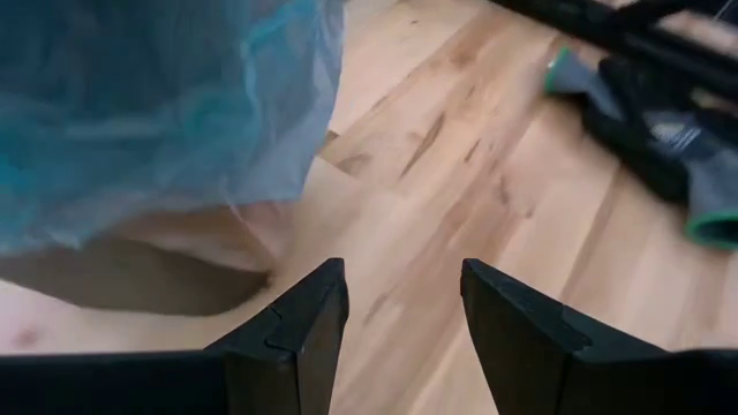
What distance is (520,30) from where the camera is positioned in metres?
0.468

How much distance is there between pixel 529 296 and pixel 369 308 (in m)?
0.189

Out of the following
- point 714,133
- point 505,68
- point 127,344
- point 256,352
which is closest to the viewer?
point 256,352

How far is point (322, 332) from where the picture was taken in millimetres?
75

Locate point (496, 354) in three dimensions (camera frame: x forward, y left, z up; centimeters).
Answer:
(8.2, -2.7, -3.2)

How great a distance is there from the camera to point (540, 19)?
0.482m

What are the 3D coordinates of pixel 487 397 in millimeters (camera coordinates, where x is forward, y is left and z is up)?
(233, -72, -117)

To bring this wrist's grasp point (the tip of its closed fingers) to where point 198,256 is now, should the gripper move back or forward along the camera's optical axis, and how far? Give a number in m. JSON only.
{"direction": "forward", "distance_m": 0.071}

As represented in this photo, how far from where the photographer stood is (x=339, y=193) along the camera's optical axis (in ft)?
1.007

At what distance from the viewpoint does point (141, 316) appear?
0.240 metres

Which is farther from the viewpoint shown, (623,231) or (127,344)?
(623,231)

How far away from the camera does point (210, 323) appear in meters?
0.241

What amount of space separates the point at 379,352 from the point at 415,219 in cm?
10.7

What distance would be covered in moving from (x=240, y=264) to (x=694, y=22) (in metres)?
0.649

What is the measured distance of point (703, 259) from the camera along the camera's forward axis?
0.303 meters

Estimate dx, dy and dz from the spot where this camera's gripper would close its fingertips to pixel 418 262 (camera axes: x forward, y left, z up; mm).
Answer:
(170, -24, -19)

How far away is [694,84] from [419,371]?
459mm

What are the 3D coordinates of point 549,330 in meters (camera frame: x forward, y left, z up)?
(0.064, -0.031, -0.021)

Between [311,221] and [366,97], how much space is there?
6.03 inches

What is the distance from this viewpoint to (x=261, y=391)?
0.046 meters

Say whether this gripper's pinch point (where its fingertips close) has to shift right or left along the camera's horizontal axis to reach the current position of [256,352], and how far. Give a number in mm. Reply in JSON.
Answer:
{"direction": "left", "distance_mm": 28}

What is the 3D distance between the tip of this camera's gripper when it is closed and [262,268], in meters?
0.145

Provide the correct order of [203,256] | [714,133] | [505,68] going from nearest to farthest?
[203,256]
[714,133]
[505,68]

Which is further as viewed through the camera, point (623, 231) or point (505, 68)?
point (505, 68)

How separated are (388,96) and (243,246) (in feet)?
0.796

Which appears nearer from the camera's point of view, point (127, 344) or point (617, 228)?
point (127, 344)

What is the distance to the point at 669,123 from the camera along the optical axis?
35.9 centimetres
